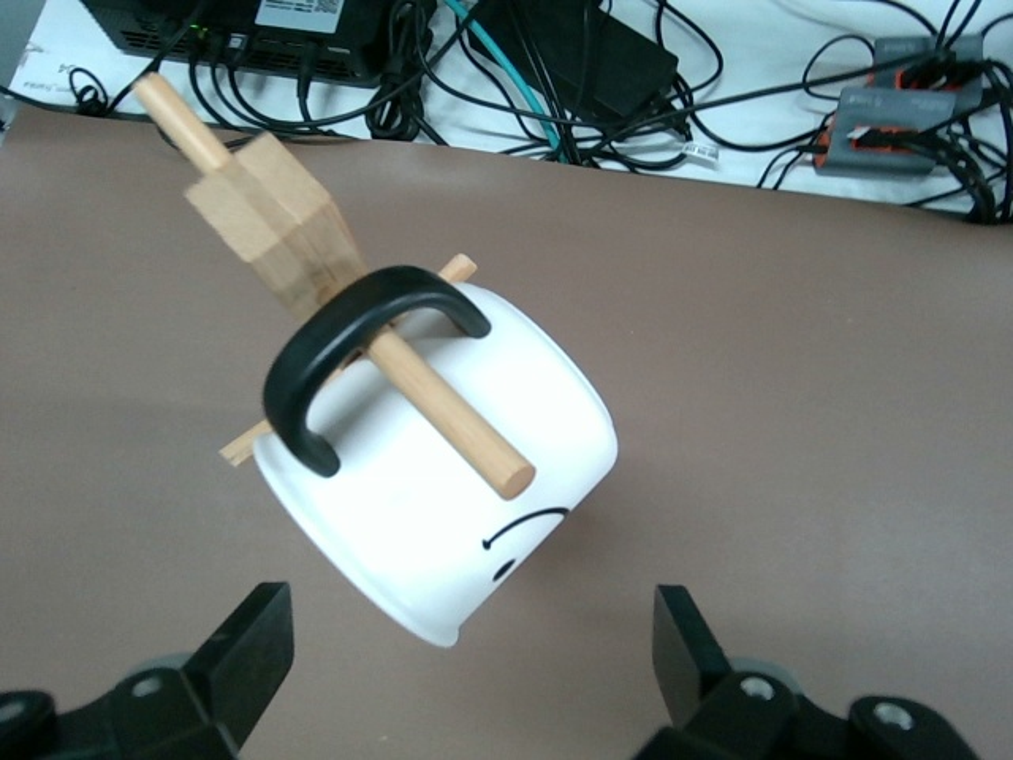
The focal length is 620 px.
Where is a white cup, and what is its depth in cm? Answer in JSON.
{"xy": [405, 518], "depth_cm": 17.0}
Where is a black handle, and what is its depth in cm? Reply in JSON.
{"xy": [345, 323], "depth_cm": 14.3}
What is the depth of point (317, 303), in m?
0.167
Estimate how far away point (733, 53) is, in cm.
57.5
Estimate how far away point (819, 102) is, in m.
0.557
